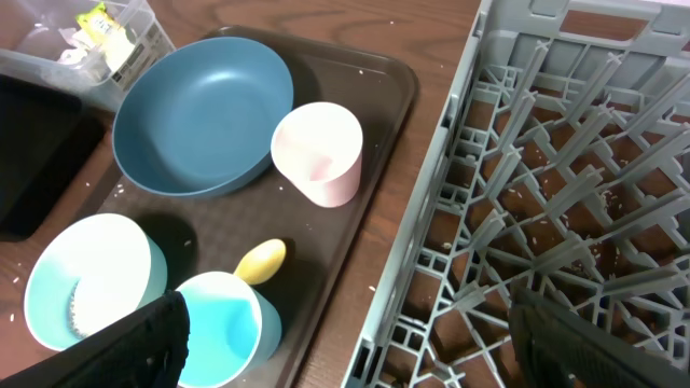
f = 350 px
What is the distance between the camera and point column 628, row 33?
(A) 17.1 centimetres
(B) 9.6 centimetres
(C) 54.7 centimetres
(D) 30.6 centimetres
D

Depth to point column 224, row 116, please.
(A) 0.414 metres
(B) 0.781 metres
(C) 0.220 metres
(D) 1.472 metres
A

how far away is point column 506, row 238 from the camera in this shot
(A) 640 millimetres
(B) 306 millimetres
B

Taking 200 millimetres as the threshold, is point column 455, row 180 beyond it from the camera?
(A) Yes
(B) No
A

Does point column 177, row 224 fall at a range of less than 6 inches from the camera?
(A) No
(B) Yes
A

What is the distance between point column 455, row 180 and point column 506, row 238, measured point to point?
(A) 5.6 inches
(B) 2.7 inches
B

